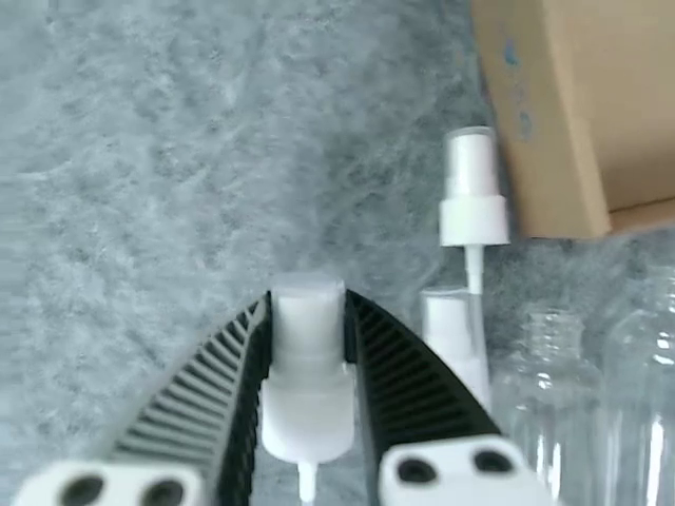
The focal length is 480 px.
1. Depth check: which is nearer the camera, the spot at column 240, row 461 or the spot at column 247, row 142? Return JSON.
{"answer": "spot at column 240, row 461"}
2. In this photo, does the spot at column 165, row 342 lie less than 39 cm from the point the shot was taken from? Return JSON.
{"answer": true}
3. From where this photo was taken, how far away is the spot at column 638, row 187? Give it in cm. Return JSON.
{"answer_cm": 18.3}
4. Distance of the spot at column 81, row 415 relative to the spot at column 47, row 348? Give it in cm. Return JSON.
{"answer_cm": 2.9}
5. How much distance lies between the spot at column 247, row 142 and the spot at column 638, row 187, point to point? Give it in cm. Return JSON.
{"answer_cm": 14.9}
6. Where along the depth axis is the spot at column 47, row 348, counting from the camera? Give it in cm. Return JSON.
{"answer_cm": 18.3}
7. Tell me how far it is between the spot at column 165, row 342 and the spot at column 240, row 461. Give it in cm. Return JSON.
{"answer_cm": 10.5}
